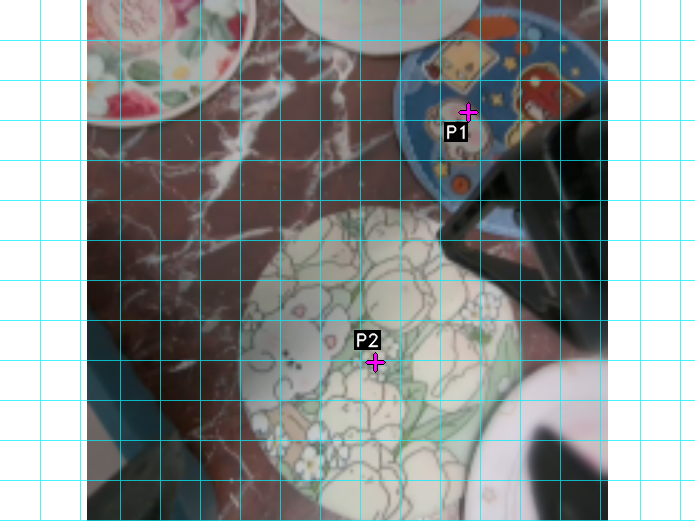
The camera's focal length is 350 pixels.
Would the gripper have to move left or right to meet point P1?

I'd say right.

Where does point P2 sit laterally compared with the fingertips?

Approximately 0.5 inches right.

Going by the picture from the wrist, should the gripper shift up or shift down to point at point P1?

Up in the wrist-cam view.

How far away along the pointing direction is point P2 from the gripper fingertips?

Looks like 4.2 inches.

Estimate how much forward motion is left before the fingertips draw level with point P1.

8.5 inches or so.

